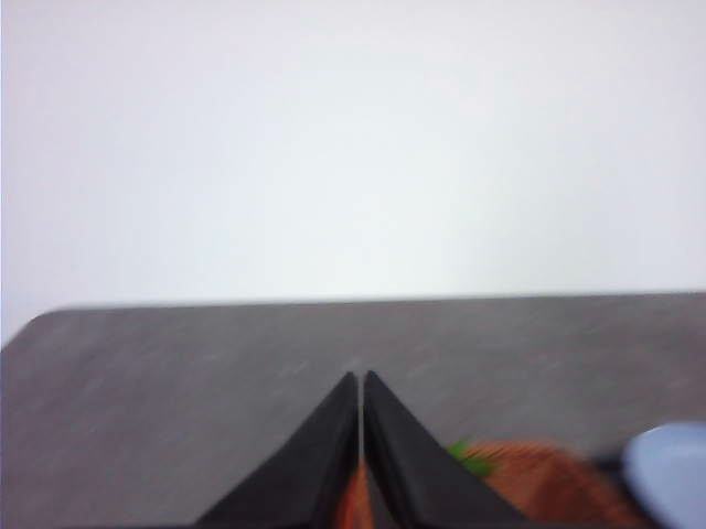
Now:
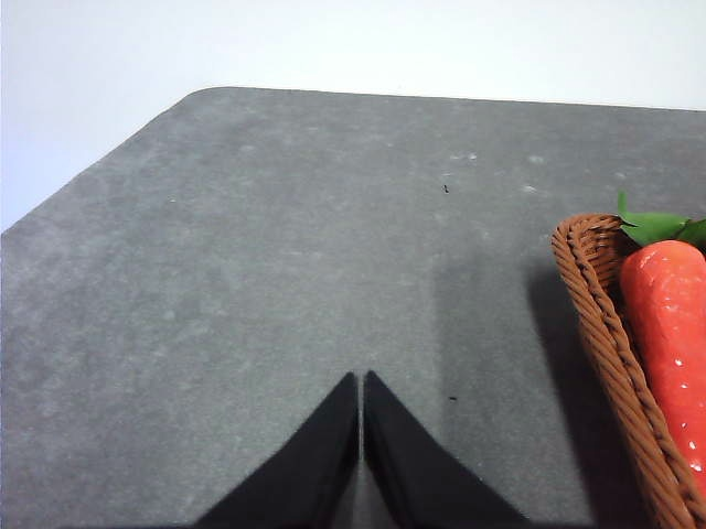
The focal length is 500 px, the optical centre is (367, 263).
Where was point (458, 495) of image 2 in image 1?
on the gripper
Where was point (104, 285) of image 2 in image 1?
out of view
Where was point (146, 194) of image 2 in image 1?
out of view
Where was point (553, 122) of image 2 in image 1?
[360, 321]
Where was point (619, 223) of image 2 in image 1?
hidden
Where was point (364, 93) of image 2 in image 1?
[198, 303]
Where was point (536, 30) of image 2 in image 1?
[338, 249]
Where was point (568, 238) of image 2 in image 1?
hidden
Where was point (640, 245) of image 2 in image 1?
hidden
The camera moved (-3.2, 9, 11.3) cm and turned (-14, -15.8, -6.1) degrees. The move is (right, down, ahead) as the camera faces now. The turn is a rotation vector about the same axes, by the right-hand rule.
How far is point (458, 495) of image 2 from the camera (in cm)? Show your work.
In image 1: it moves with the camera, so can't triangulate
Depth by eye ≈ 7.4 cm
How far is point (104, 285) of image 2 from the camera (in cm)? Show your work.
In image 1: out of view, so can't triangulate
Depth by eye ≈ 34.2 cm
